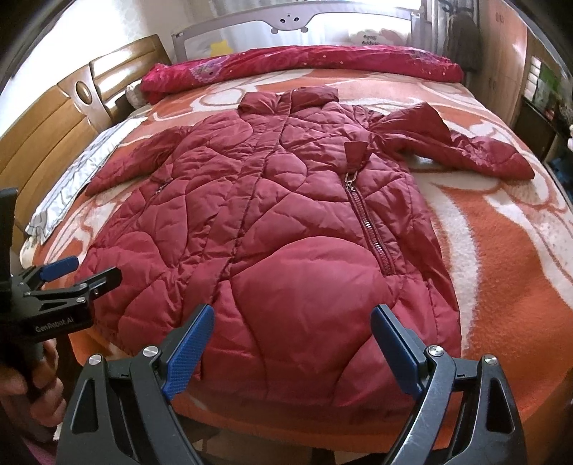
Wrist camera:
<question>How much distance separates the camera from point (234, 225) in meters? Number only.</question>
<answer>0.271</answer>
<question>Depth check: is point (391, 123) in front of point (363, 214) from the camera's point of view? Reply YES or NO.</question>
<answer>NO.</answer>
<question>Can you see whether point (430, 150) or point (215, 279) is farther from the camera?</question>
<answer>point (430, 150)</answer>
<question>Estimate how far from the lens point (344, 369) is. (Unit: meters) Number only.</question>
<answer>0.164</answer>
<question>Camera distance of point (442, 161) in meters? Number only.</question>
<answer>0.313</answer>
<question>Calculate the distance from point (391, 123) to point (363, 214). (Unit: meters) Number only.</question>
<answer>0.215</answer>
<question>I need the actual distance from point (344, 369) to point (215, 279), not the on-screen one. (Unit: meters) Number only.</question>
<answer>0.158</answer>
